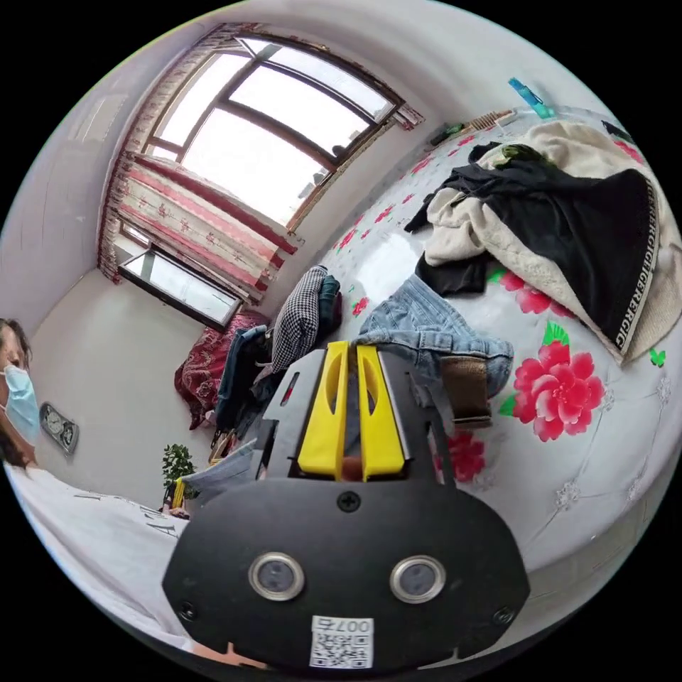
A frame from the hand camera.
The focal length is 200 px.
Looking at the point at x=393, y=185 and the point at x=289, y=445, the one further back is the point at x=393, y=185.
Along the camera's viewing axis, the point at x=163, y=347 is 165.9 cm out.
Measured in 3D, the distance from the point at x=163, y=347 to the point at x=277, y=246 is 162.9 cm.
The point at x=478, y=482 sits 19.5 cm from the camera.
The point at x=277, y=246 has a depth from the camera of 162.6 cm.
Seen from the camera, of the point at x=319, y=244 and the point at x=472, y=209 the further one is the point at x=319, y=244.
